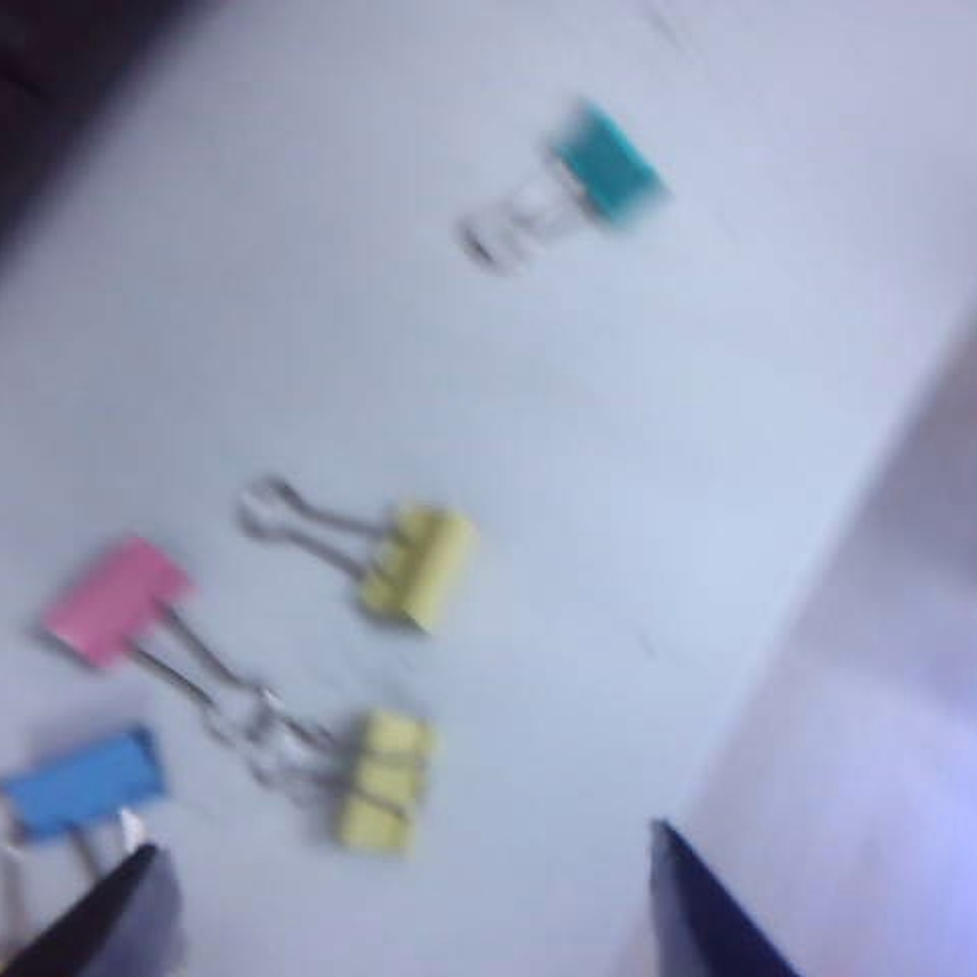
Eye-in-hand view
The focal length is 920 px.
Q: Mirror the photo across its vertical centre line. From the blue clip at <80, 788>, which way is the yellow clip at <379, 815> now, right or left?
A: Left.
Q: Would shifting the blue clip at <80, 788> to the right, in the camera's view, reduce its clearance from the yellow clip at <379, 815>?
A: Yes.
